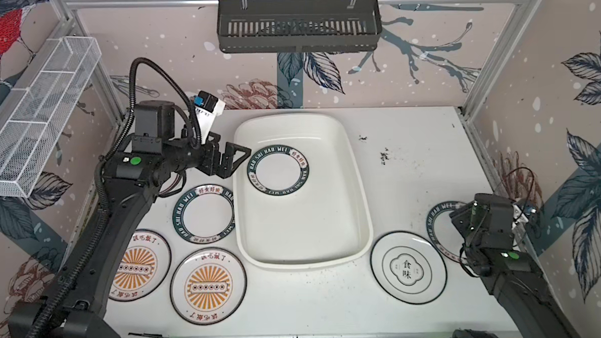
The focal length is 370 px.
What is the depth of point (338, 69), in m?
1.172
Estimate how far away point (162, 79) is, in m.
0.656
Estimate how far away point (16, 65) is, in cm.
82.1
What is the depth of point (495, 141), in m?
1.125
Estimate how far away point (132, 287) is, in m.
0.868
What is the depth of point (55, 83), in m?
0.875
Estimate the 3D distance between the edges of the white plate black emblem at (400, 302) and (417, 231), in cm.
18.0
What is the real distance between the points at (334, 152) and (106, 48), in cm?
73.7
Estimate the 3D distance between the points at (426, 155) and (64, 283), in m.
1.004
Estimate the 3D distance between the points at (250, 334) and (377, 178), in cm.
54.6
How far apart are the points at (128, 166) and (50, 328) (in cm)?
22.3
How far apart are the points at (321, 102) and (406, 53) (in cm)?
30.7
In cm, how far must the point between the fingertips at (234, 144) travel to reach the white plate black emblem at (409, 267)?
51.7
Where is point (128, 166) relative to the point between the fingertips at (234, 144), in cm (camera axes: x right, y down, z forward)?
-13.3, 3.3, -22.8
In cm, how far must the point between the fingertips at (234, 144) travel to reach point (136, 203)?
29.3
